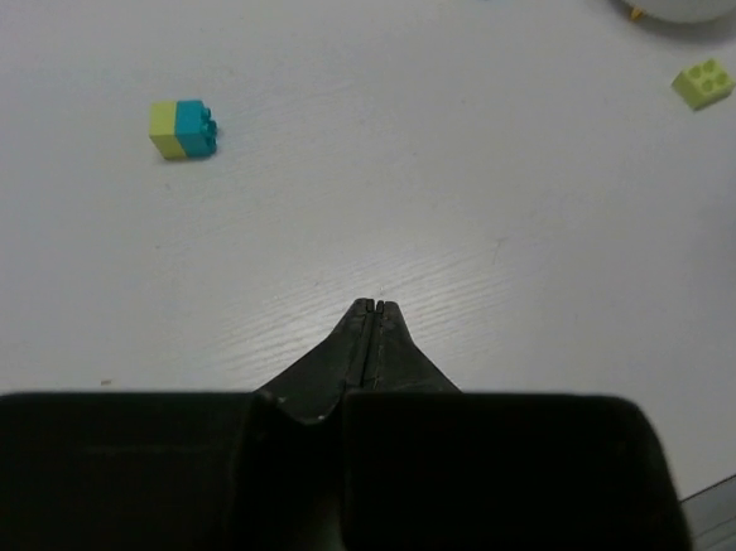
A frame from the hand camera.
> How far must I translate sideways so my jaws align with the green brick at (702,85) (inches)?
From here, 10.7in to the right.
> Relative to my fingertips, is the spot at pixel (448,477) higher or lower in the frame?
In the frame, the spot at pixel (448,477) appears lower than the fingertips.
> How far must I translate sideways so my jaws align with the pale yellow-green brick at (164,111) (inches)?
From here, 6.9in to the left.
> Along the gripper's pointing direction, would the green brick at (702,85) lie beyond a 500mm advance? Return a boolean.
False
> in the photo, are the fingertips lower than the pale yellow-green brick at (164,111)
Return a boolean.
True.
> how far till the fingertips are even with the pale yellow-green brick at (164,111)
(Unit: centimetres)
Looks like 24.4cm.
